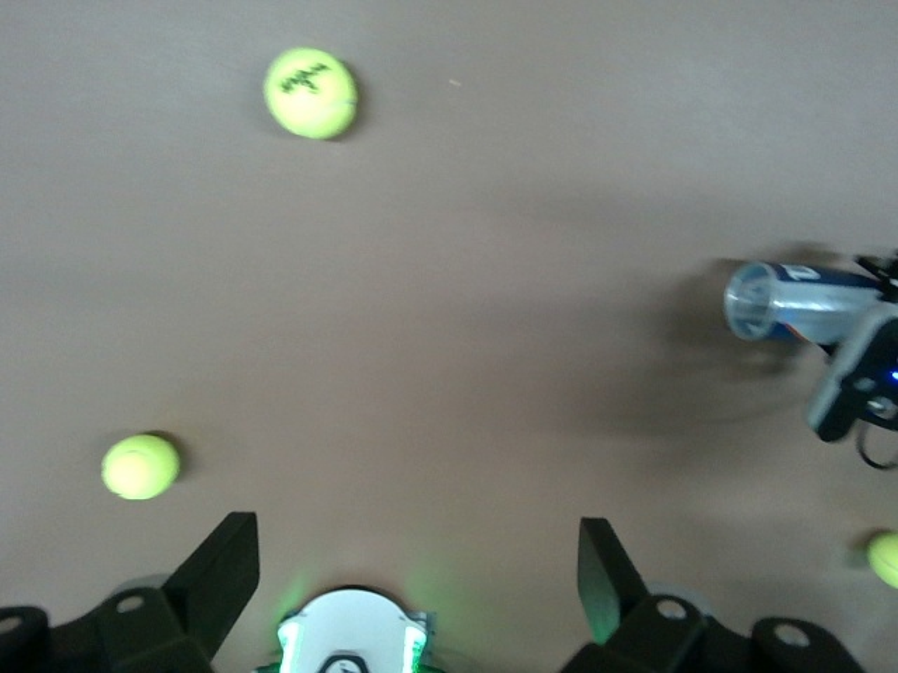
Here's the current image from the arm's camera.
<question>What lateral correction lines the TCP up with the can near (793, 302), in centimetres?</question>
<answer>Probably 30.2 cm right.</answer>
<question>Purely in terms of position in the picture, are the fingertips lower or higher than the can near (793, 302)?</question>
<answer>In the picture, the fingertips appear lower than the can near (793, 302).</answer>
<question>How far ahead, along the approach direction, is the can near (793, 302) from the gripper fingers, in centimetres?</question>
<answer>The can near (793, 302) is 30.7 cm ahead.</answer>
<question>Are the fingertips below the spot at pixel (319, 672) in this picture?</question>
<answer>No.</answer>
